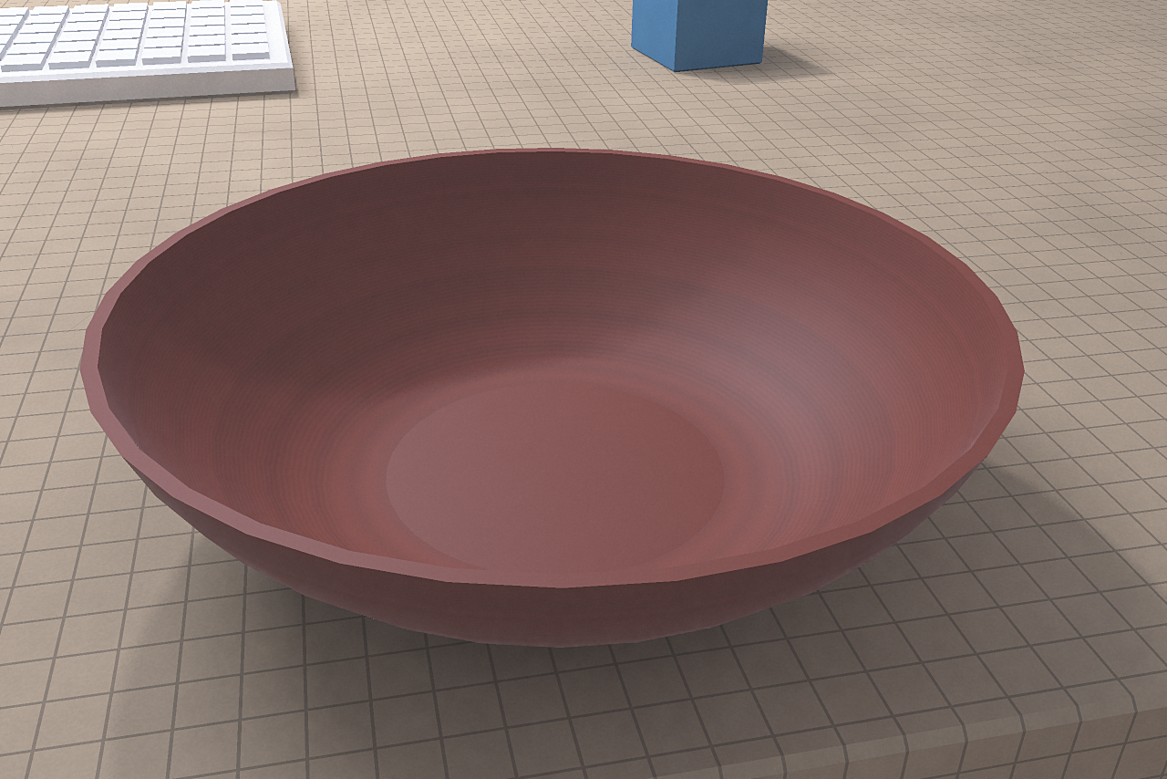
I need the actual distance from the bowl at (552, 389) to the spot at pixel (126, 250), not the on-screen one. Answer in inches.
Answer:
Approx. 6.5 inches
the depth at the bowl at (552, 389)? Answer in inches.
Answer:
Approx. 11.5 inches
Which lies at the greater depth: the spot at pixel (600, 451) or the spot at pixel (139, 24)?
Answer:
The spot at pixel (139, 24)
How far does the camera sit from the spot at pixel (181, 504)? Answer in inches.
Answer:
Approx. 7.0 inches
